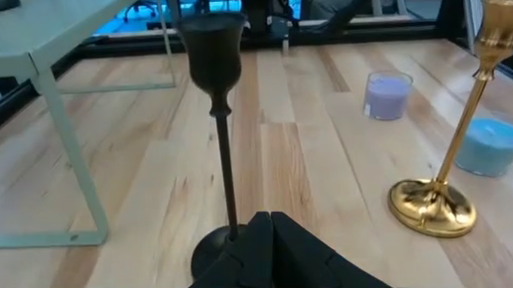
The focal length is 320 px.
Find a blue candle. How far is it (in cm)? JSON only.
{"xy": [494, 139], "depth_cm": 28.5}
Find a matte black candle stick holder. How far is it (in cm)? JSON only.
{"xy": [210, 31], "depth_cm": 12.4}
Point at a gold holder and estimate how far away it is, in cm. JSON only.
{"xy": [431, 208], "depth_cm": 25.5}
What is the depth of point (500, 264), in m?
0.226
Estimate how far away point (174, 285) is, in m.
0.230
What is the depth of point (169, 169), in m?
0.342
